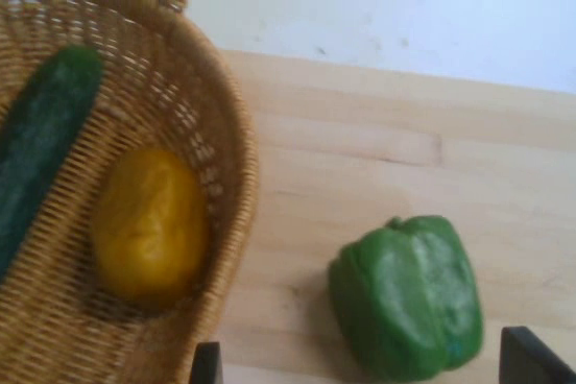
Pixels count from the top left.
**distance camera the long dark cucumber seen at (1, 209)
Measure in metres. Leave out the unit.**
0.337

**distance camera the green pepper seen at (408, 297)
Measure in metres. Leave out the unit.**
0.318

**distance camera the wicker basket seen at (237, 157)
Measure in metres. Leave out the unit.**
0.327

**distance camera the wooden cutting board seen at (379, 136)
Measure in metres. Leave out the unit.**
0.416

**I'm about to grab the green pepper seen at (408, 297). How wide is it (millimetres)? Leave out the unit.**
76

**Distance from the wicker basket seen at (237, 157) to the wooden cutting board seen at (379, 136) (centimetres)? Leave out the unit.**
13.1

